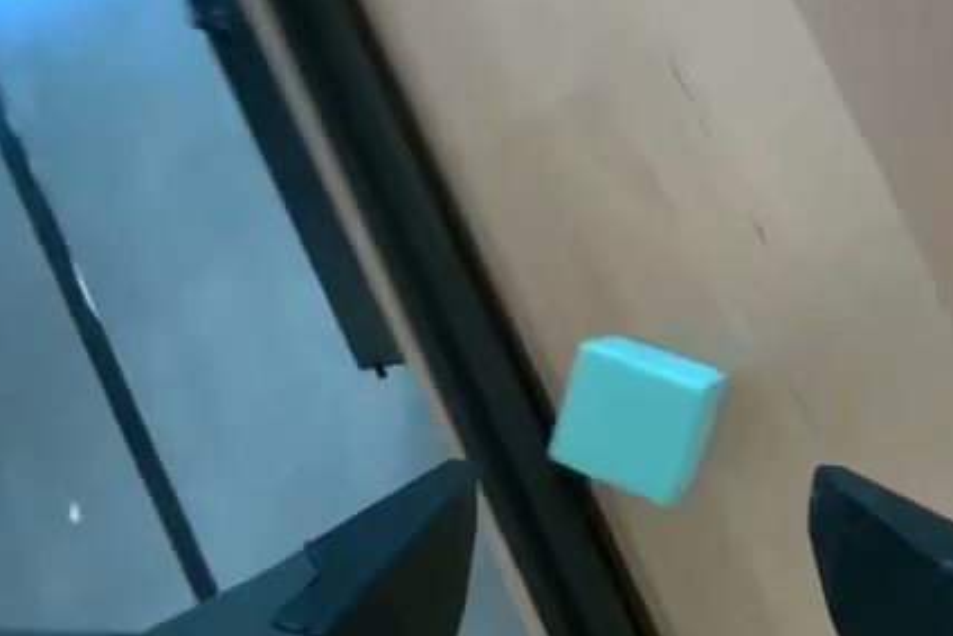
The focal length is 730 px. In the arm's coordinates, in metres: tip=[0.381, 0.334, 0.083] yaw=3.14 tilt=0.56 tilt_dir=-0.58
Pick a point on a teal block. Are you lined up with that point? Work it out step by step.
Teal block: at (641, 398)
Where the gripper would land: (768, 433)
Gap right in the image ≈ -0.021 m
Gap up in the image ≈ 0.010 m
Image right, in the arm's axes = (cos(yaw), sin(yaw)) = (cos(3.14), sin(3.14)) = (-1.000, 0.002)
Image up, in the arm's axes = (-sin(yaw), cos(yaw)) = (-0.002, -1.000)
Move = gap right * image right + gap up * image up = -0.021 * (-1.000, 0.002) + 0.010 * (-0.002, -1.000) = (0.021, -0.010) m
Target = tip + move = (0.381, 0.334) + (0.021, -0.010) = (0.402, 0.324) m
Length of the move = sqrt(0.021^2 + (-0.010)^2) = 0.023 m
Lined up (within 0.02 m)? 0.023 >= 0.02, so no
